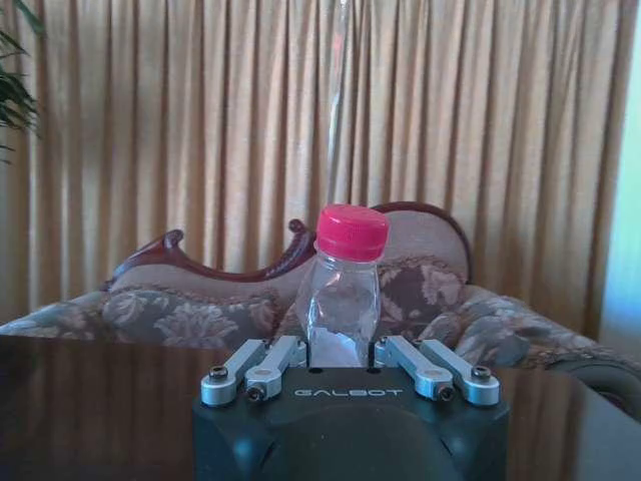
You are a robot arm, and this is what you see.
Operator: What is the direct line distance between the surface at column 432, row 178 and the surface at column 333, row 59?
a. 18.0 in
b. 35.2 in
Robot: b
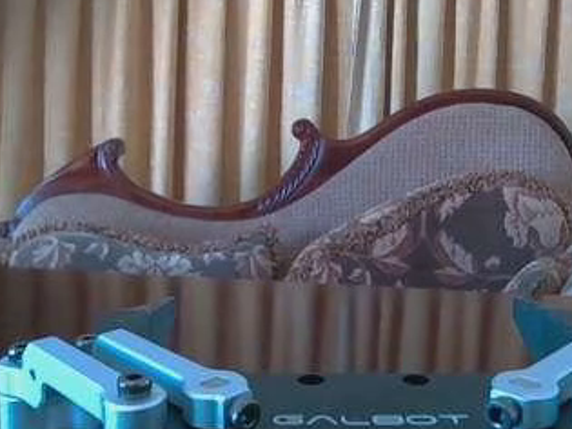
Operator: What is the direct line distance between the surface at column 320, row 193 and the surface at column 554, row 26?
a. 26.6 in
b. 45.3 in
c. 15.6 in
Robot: b
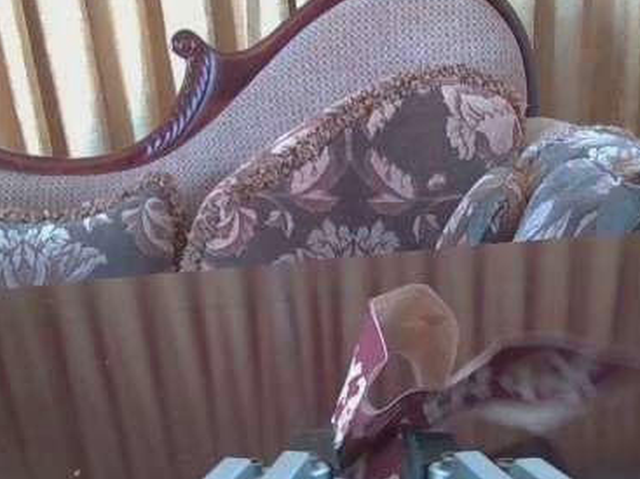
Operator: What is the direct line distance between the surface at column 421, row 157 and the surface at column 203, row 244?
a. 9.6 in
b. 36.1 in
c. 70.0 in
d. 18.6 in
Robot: d
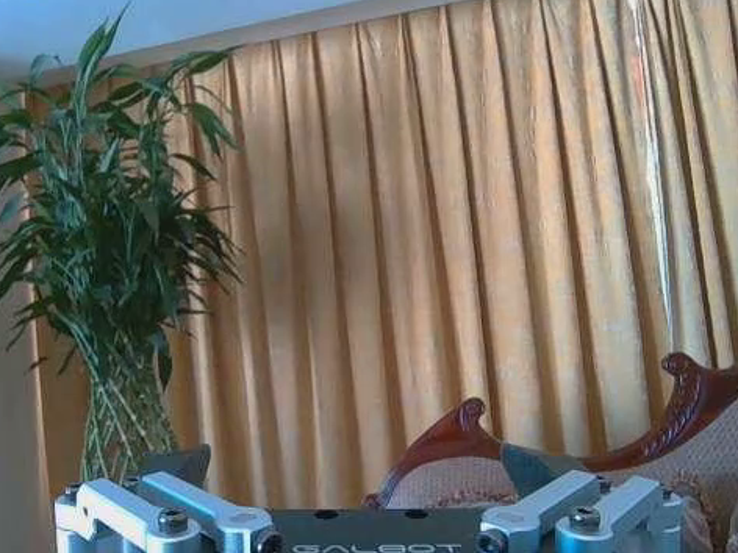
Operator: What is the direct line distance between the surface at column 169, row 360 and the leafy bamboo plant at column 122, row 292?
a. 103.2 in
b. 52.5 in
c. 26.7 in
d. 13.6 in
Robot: d
